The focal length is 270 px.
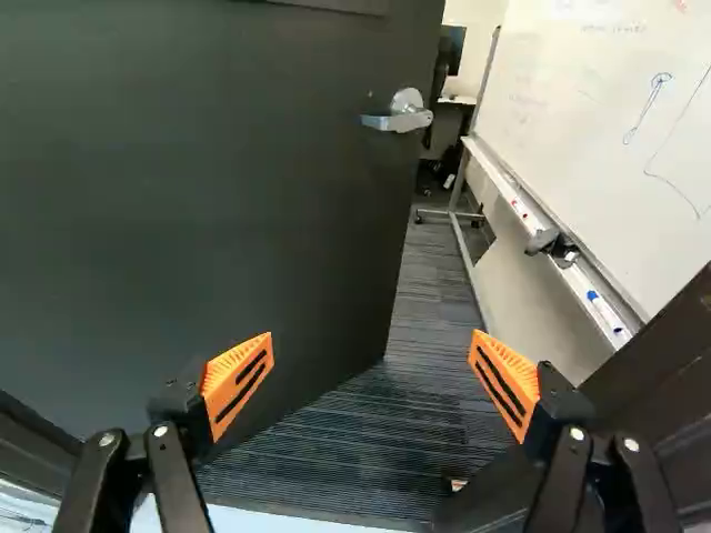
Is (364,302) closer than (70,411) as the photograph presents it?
No

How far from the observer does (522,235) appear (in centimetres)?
128.0

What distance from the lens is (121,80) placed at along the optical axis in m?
0.327

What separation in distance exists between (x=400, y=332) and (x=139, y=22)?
1.290m

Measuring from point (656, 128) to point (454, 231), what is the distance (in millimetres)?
1610

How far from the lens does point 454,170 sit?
276.1 centimetres

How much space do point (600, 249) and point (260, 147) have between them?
0.822m

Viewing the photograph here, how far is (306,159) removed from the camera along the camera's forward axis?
0.516m

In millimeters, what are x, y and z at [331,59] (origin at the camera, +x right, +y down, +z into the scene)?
(-56, -369, 442)

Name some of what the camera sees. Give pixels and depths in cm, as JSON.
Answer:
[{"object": "whiteboard", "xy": [600, 123], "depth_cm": 69.3}, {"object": "silver lever handle", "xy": [402, 114], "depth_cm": 50.3}]

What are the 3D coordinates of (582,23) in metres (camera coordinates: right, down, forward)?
(0.681, -0.797, 0.792)

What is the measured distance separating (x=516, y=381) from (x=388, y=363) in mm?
1153

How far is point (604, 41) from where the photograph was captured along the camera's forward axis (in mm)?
695

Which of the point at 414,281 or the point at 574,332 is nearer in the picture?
the point at 574,332

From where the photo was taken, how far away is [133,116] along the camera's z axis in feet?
1.156

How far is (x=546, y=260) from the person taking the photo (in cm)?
106.3

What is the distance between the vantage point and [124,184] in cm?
39.0

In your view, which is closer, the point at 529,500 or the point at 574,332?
the point at 529,500
